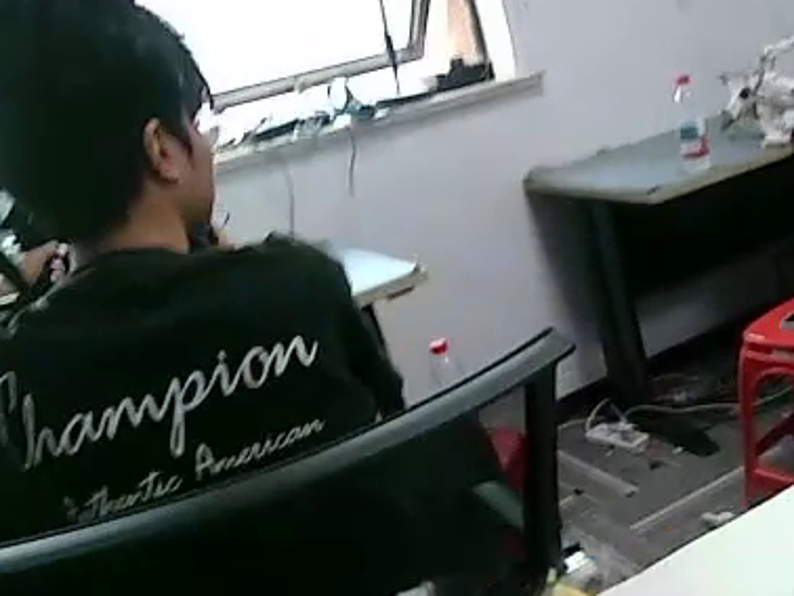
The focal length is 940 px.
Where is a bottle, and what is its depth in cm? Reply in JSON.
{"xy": [694, 147], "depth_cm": 210.0}
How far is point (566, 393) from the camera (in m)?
2.645
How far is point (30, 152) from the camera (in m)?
0.804
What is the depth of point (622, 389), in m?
2.545
